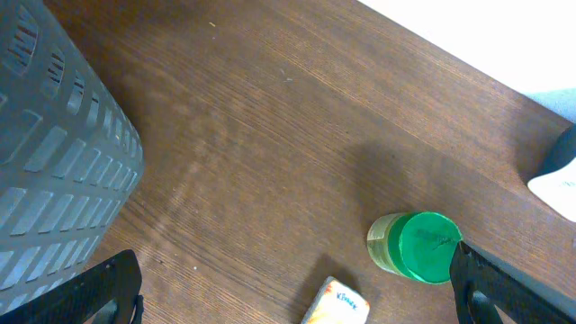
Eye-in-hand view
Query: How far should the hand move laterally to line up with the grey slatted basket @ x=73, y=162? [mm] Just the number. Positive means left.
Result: 138
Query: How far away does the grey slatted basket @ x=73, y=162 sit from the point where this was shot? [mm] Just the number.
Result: 186
